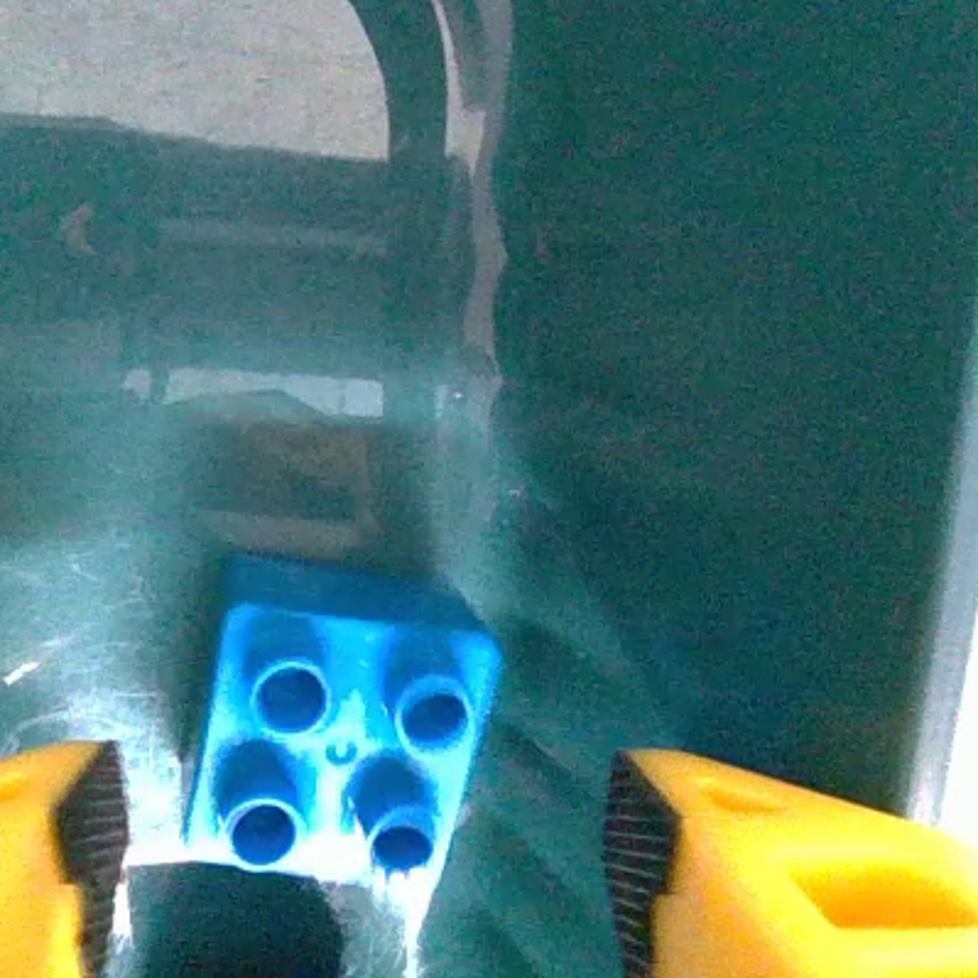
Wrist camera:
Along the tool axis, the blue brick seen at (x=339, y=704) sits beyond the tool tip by 0.018 m.
